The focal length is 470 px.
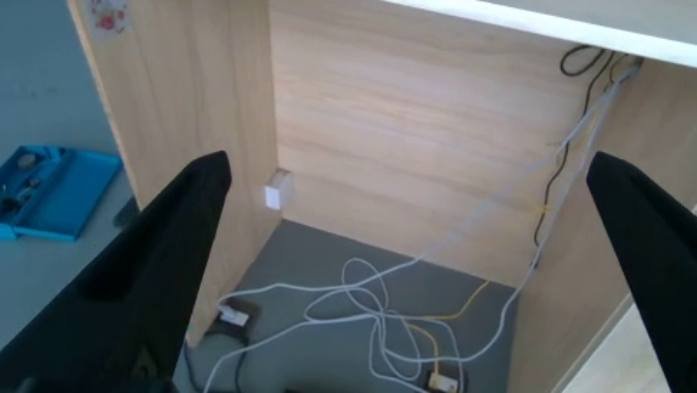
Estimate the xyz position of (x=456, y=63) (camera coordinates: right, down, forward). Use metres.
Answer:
(0.229, -0.274, 0.967)

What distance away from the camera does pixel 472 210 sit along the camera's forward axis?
120.2 cm

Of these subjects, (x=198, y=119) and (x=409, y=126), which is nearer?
(x=198, y=119)

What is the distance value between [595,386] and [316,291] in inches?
29.33

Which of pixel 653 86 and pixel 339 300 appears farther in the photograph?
pixel 339 300

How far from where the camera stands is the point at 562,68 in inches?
35.19

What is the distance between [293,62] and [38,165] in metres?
0.937

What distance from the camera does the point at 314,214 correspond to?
1.407 metres

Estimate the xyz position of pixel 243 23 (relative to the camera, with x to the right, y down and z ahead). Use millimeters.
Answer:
(-206, -345, 960)

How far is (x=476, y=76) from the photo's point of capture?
3.176 feet

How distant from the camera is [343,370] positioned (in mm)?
1169

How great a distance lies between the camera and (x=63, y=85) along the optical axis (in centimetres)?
179.3

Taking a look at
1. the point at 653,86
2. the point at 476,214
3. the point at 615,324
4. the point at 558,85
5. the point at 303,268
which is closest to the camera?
the point at 615,324

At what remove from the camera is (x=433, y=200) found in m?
1.223

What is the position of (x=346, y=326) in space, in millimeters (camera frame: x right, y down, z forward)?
(2, 337, 1242)

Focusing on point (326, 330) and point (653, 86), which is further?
point (326, 330)

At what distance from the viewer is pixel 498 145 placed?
1053mm

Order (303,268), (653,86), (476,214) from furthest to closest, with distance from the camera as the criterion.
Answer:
(303,268) → (476,214) → (653,86)

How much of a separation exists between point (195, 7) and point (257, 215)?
0.610m

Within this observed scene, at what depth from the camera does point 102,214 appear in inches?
56.03

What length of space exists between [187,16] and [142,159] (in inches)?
9.91

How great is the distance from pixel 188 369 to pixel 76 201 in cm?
62.4

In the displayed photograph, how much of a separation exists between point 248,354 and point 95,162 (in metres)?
0.804
